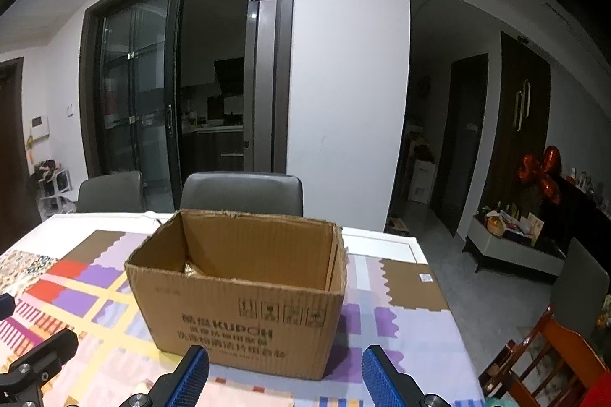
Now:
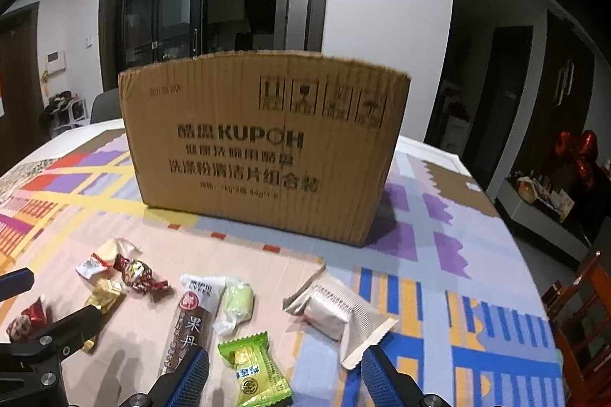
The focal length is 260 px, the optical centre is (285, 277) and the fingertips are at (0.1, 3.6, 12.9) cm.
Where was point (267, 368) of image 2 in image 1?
out of view
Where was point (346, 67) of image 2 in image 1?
[297, 295]
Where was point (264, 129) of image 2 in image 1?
[245, 326]
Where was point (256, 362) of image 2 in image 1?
out of view
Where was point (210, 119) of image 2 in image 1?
[206, 316]
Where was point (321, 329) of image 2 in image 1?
out of view
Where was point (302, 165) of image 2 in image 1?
[273, 345]
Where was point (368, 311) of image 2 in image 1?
out of view
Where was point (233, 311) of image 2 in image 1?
out of view
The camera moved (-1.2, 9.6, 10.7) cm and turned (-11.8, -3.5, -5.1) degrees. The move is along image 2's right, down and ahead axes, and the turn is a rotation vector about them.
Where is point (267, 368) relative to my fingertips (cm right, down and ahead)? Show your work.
Same point in image 1: out of view, so can't triangulate
Depth ≈ 13.7 cm
Right of the camera ≈ -1.0 cm
Down from the camera ≈ 5.0 cm
From the fingertips = (right, down, depth) − fingertips = (-1.0, 5.0, 13.7) − (0.1, 3.6, 12.9) = (-1.1, 1.4, 0.8) cm
Would closing now pinch that exact spot? maybe
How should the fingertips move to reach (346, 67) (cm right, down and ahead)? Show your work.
Same point in image 1: (297, 295)
Lens distortion: too large to triangulate
Depth ≈ 11.3 cm
Right of the camera ≈ 3.6 cm
Down from the camera ≈ -12.4 cm
From the fingertips = (right, down, depth) − fingertips = (3.6, -12.4, 11.3) − (0.1, 3.6, 12.9) = (3.5, -16.0, -1.6) cm
Would closing now pinch that exact spot? no
